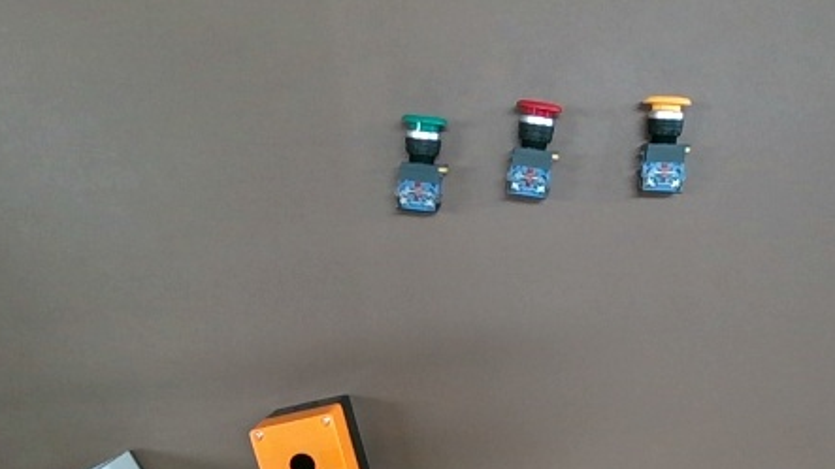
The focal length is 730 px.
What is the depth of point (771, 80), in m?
0.611
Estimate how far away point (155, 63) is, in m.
0.609
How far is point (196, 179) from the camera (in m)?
0.626
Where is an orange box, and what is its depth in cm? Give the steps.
Position in the image: (310, 454)
Edge pixels: (261, 468), (360, 444)
Size in the image = sqrt((360 - 261)^2 + (468 - 444)^2) = 102 px
Real size ≈ 8.3 cm
Distance = focal length * real size / size in the image = 730 * 8.3 / 102 = 59.4 cm
